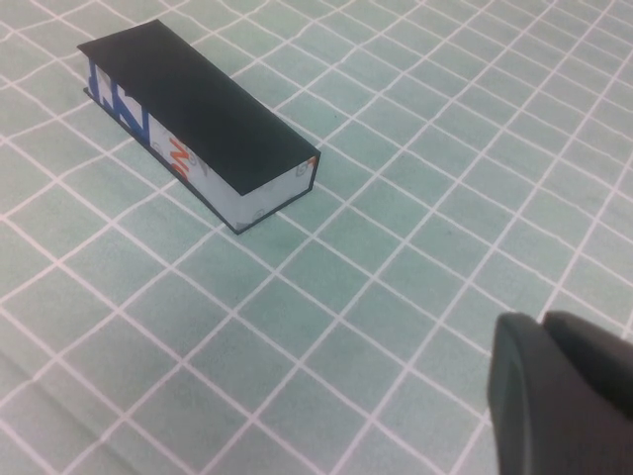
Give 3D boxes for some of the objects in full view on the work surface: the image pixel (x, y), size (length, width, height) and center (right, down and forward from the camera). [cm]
- black rectangular box: [228, 148], [16.6, 6.8, 3.6], [-8.1, -7.6, 40.6] cm

